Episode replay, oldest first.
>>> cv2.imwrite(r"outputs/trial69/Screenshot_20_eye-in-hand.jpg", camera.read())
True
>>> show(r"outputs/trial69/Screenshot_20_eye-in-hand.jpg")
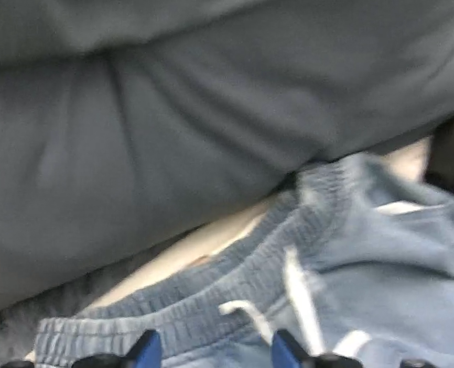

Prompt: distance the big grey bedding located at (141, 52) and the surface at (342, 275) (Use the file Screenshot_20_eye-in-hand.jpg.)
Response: 21.1 cm

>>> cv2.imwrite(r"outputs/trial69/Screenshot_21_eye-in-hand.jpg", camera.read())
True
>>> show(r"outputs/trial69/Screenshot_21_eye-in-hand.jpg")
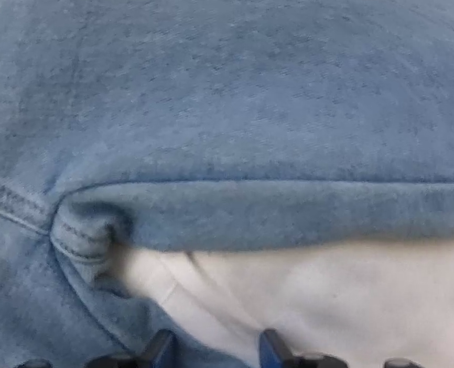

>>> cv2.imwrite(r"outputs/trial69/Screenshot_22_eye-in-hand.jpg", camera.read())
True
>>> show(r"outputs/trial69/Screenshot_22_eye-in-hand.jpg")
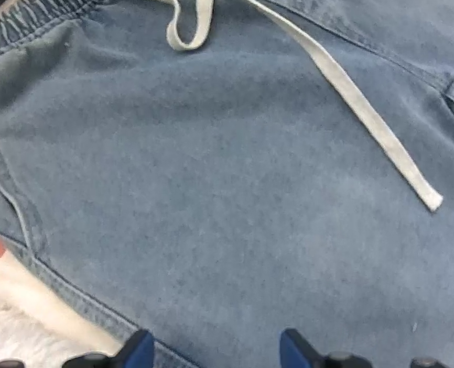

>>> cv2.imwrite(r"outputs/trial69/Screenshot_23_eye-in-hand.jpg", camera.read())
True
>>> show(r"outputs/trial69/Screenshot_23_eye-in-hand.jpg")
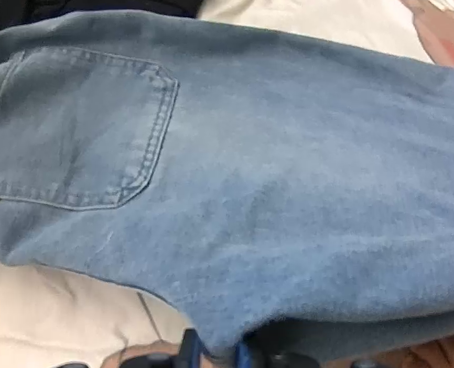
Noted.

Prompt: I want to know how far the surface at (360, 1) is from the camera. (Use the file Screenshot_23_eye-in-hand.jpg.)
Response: 37.7 cm

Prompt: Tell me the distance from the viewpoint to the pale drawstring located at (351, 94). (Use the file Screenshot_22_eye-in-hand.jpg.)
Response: 22.5 cm

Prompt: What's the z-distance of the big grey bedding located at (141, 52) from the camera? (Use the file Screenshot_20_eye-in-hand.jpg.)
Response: 19.5 cm

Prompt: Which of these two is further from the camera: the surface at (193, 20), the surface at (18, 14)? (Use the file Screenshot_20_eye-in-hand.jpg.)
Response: the surface at (193, 20)

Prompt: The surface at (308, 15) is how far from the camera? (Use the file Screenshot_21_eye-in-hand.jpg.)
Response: 13.1 cm

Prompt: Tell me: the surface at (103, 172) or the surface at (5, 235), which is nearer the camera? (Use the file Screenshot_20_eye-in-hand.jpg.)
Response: the surface at (5, 235)

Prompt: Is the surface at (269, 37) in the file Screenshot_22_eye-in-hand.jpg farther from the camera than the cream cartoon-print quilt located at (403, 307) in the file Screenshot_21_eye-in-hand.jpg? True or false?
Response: true

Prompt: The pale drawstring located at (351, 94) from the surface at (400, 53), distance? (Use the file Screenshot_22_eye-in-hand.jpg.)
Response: 6.9 cm

